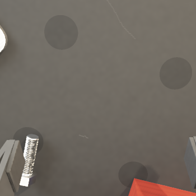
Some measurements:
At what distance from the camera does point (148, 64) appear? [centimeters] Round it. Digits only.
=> 13
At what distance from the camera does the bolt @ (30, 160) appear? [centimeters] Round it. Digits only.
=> 14
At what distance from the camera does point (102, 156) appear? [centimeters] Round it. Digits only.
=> 15
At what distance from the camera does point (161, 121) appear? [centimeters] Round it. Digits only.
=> 14
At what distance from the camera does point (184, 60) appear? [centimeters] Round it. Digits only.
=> 13
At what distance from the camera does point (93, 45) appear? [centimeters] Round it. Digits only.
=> 13
